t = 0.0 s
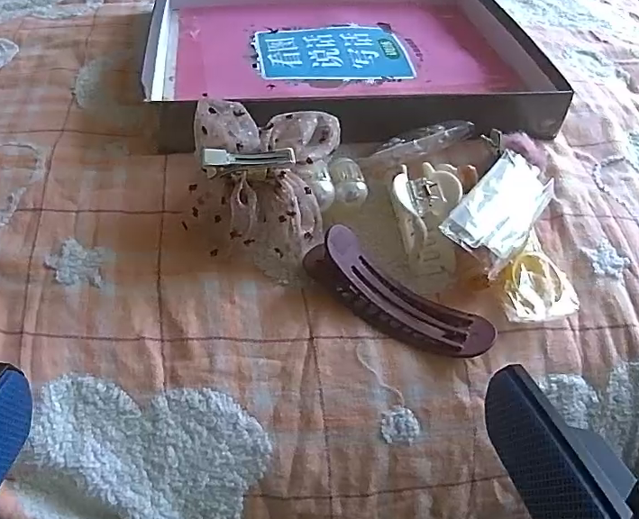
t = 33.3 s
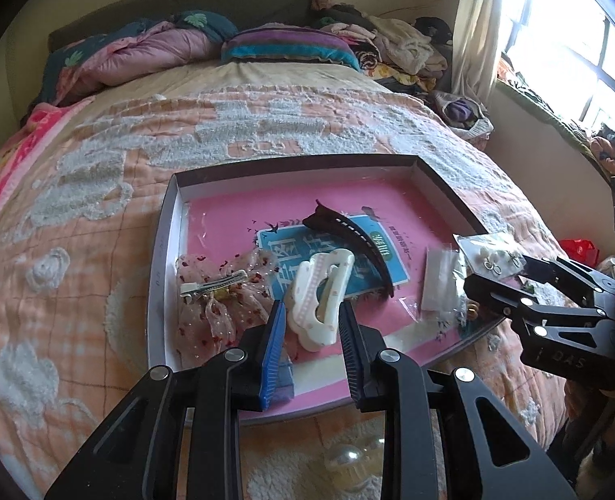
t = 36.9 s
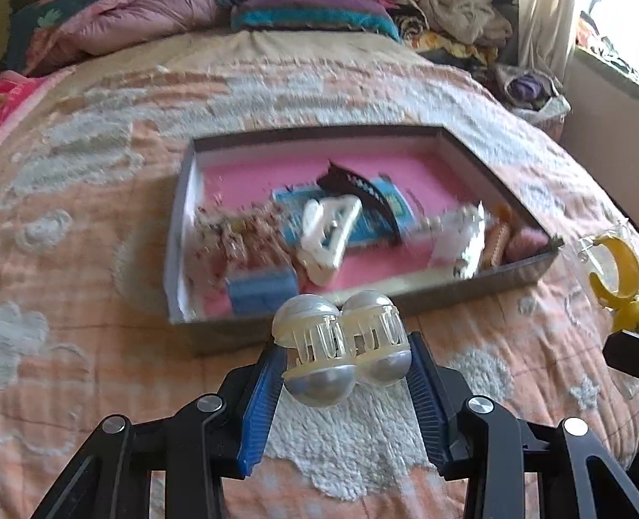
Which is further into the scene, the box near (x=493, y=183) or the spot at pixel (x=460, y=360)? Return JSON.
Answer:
{"estimate": "box near (x=493, y=183)"}
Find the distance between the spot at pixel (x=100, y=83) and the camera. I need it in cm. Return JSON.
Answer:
{"estimate_cm": 54.9}
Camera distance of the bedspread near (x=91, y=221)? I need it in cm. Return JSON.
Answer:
{"estimate_cm": 27.1}
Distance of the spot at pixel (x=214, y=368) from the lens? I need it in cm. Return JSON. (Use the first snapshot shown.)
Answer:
{"estimate_cm": 26.6}
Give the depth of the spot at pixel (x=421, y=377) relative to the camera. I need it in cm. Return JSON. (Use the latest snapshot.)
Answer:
{"estimate_cm": 9.2}
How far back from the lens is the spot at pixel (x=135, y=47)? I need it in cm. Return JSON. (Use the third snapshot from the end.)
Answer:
{"estimate_cm": 42.8}
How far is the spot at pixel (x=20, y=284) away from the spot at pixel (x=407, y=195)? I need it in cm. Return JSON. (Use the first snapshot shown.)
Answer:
{"estimate_cm": 22.3}
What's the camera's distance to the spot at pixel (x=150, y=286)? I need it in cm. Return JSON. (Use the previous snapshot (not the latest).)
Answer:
{"estimate_cm": 14.2}
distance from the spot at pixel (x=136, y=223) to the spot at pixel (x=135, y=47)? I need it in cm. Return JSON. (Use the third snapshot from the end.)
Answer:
{"estimate_cm": 20.6}
